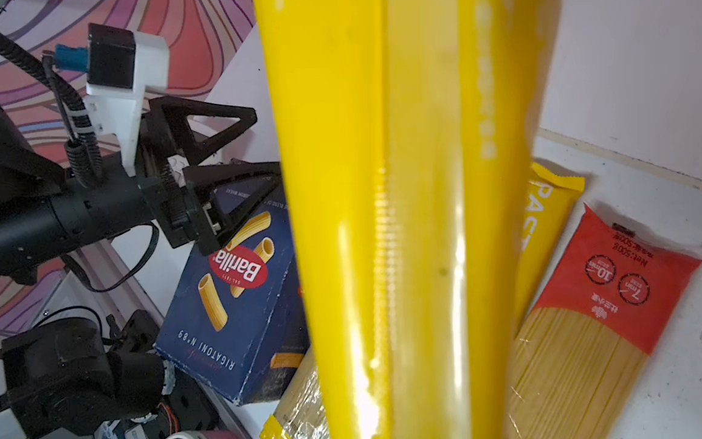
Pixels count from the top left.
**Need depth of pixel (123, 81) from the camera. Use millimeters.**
approximately 292 millimeters

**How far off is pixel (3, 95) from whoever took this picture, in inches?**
approximately 23.2 inches

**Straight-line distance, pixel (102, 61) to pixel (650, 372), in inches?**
approximately 16.8 inches

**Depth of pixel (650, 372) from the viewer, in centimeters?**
approximately 27.9 centimeters

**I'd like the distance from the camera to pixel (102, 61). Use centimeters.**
approximately 28.2 centimeters

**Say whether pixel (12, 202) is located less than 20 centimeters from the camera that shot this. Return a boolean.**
false

